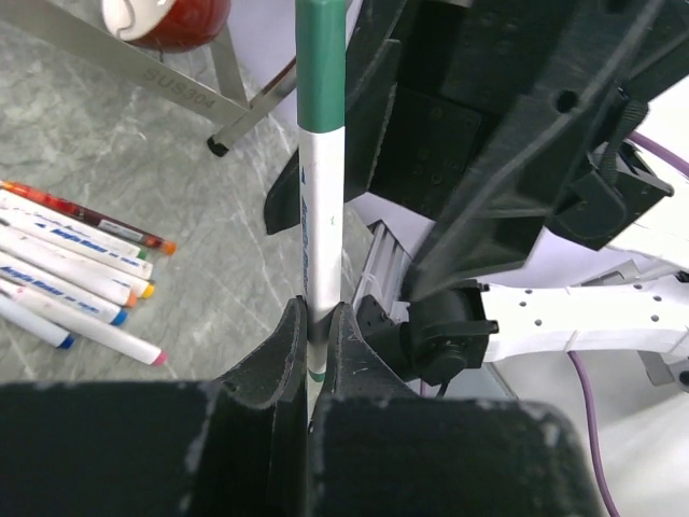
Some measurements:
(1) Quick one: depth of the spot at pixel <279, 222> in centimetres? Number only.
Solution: 14.6
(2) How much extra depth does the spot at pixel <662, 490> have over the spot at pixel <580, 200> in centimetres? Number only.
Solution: 71.0
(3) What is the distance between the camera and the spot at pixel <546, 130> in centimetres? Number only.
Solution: 12.8
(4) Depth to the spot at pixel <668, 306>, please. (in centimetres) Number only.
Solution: 37.7
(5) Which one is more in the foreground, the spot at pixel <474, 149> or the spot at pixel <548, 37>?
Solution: spot at pixel <548, 37>
